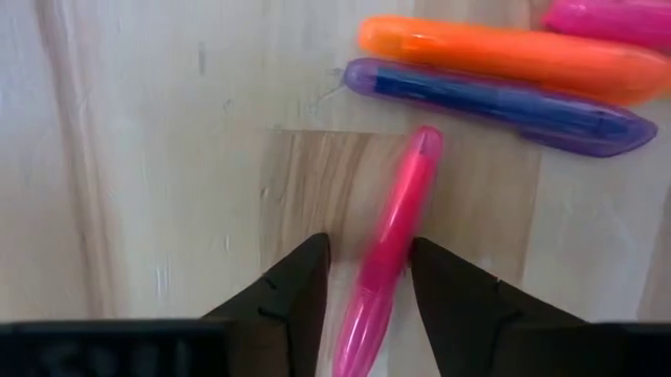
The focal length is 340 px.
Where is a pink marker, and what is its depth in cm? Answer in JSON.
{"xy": [396, 226], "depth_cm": 8.7}
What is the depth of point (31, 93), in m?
0.08
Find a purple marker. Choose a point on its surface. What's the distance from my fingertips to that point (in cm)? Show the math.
Where the fingertips would meet: at (369, 251), depth ≈ 11.0 cm
Purple marker: at (503, 100), depth ≈ 7.8 cm
Ahead = object depth − fingertip depth = 7.8 − 11.0 = -3.2 cm
Right of the fingertips ≈ 2.8 cm
Down from the fingertips ≈ -4.0 cm
Distance = √(ahead² + right² + down²) = √((-3.2)² + 2.8² + (-4.0)²) = 5.8 cm
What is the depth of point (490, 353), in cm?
6.3
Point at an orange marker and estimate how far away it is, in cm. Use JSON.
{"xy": [503, 52], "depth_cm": 7.8}
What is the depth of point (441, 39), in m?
0.08
